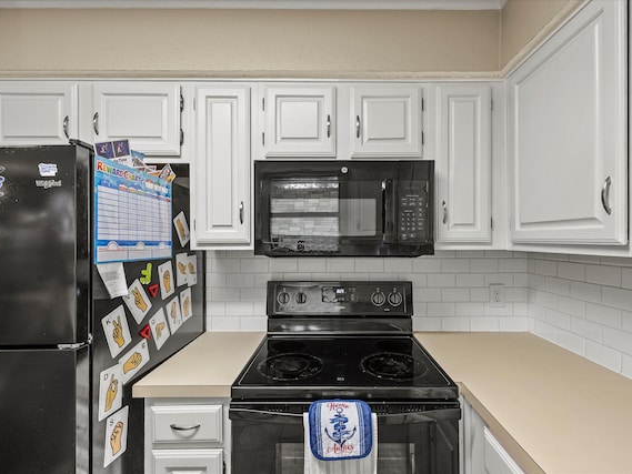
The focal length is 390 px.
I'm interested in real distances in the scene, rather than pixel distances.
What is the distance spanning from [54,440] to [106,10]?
1775mm

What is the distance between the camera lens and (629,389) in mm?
1238

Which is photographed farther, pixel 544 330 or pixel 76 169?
pixel 544 330

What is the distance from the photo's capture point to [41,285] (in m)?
1.14

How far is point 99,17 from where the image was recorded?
5.97ft

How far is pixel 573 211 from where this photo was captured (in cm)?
118

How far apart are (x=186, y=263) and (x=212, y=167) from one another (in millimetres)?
461

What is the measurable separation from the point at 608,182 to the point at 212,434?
1459 millimetres

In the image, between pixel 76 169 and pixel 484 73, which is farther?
pixel 484 73

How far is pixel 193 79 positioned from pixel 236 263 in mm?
903

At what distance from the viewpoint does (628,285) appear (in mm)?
1326

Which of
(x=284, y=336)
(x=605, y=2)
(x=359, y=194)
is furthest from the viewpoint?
(x=284, y=336)

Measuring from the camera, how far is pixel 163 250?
1580mm

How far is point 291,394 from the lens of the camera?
1315 mm

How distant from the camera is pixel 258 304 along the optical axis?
205 cm

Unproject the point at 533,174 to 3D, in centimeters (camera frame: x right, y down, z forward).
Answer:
(82, -23, 143)

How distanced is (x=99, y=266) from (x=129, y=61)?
1112 millimetres

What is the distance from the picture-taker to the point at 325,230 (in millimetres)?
1612

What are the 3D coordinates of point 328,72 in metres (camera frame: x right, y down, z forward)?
(0.06, -0.72, 1.71)

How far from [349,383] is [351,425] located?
0.16 meters

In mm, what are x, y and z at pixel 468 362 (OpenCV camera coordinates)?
(609, 502, 1527)

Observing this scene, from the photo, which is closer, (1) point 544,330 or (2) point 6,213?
(2) point 6,213

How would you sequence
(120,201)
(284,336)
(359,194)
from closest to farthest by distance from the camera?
(120,201), (359,194), (284,336)
